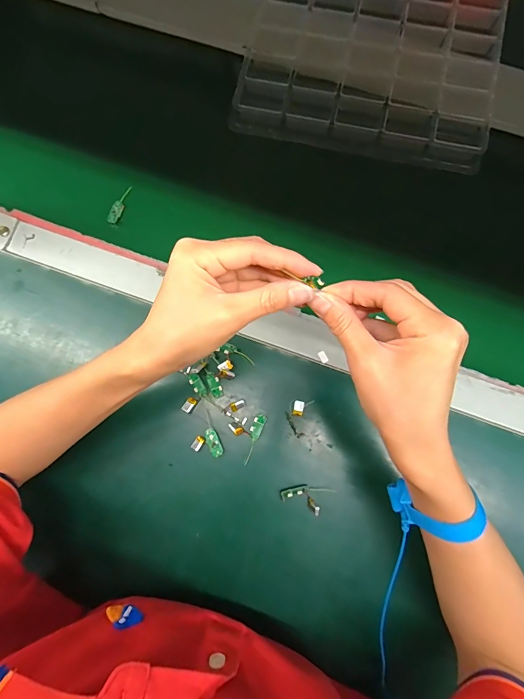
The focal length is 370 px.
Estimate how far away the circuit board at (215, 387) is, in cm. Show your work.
Edges: (209, 373), (218, 398)
True size ≈ 2.8 cm
Size in pixels = sqrt((218 - 209)^2 + (398 - 373)^2) = 27 px
Depth = focal length * true size / size in pixels = 370 * 2.8 / 27 = 38.4 cm
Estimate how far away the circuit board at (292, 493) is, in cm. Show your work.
Edges: (280, 496), (308, 487)
True size ≈ 2.9 cm
Size in pixels = sqrt((308 - 280)^2 + (496 - 487)^2) = 29 px
Depth = focal length * true size / size in pixels = 370 * 2.9 / 29 = 37.0 cm
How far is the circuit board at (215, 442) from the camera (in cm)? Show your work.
Edges: (207, 428), (220, 457)
True size ≈ 3.1 cm
Size in pixels = sqrt((220 - 207)^2 + (457 - 428)^2) = 32 px
Depth = focal length * true size / size in pixels = 370 * 3.1 / 32 = 35.8 cm
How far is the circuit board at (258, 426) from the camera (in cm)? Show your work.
Edges: (263, 414), (252, 442)
True size ≈ 3.0 cm
Size in pixels = sqrt((263 - 252)^2 + (442 - 414)^2) = 30 px
Depth = focal length * true size / size in pixels = 370 * 3.0 / 30 = 37.0 cm
